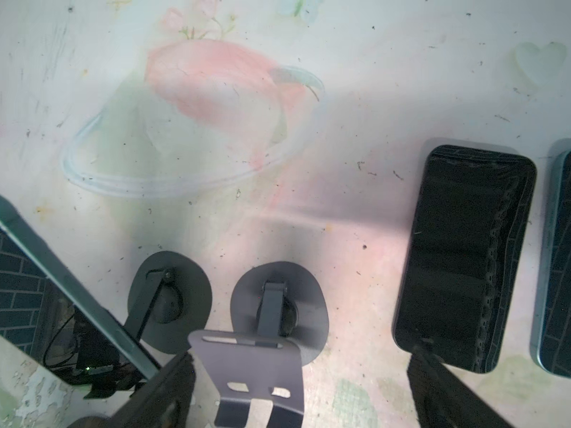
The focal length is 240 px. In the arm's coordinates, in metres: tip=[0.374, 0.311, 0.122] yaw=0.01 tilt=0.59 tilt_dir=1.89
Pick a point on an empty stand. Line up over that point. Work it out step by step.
Empty stand: pixel (249, 373)
Where the gripper would land: (321, 302)
Offset right in the image: about -0.035 m
Offset up in the image: about -0.027 m
Image right, in the arm's axes = (cos(yaw), sin(yaw)) = (cos(0.01), sin(0.01)) = (1.000, 0.010)
Image up, in the arm's axes = (-sin(yaw), cos(yaw)) = (-0.010, 1.000)
Move = offset right * image right + offset up * image up = -0.035 * (1.000, 0.010) + (-0.027) * (-0.010, 1.000) = (-0.035, -0.027) m
New position = tip + move = (0.374, 0.311) + (-0.035, -0.027) = (0.339, 0.284) m
Length of the move = sqrt((-0.035)^2 + (-0.027)^2) = 0.044 m
Lined up before moving (within 0.02 m)? 0.044 >= 0.02, so no
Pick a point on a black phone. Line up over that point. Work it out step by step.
Black phone: pixel (464, 255)
Where the gripper would land: (321, 302)
Offset right in the image: about 0.106 m
Offset up in the image: about 0.036 m
Image right, in the arm's axes = (cos(yaw), sin(yaw)) = (cos(0.01), sin(0.01)) = (1.000, 0.010)
Image up, in the arm's axes = (-sin(yaw), cos(yaw)) = (-0.010, 1.000)
Move = offset right * image right + offset up * image up = 0.106 * (1.000, 0.010) + 0.036 * (-0.010, 1.000) = (0.106, 0.037) m
New position = tip + move = (0.374, 0.311) + (0.106, 0.037) = (0.480, 0.348) m
Length of the move = sqrt(0.106^2 + 0.037^2) = 0.112 m
Lined up before moving (within 0.02 m)? 0.112 >= 0.02, so no
